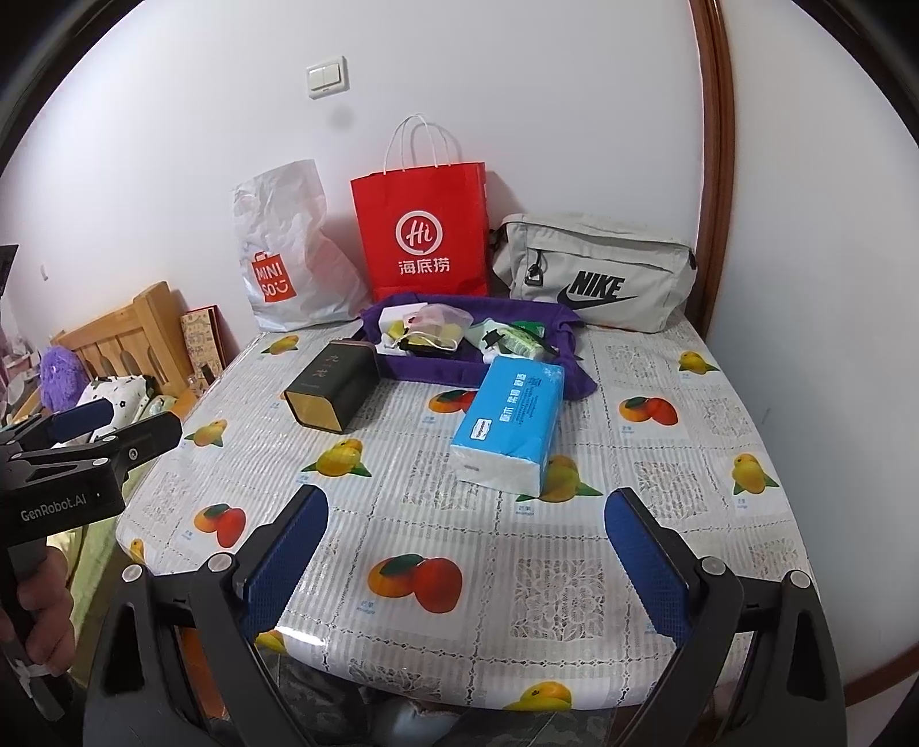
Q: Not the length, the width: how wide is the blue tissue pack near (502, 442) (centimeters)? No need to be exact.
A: Looks like 9 centimeters.
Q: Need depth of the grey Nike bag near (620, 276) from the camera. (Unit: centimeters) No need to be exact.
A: Estimated at 54 centimeters.
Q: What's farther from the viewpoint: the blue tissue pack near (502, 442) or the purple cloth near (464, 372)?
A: The purple cloth is the more distant one.
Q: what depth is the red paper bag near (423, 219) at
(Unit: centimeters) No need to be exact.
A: Looks like 57 centimeters.
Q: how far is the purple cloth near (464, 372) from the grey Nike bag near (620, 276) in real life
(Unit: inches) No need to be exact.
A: About 13 inches.
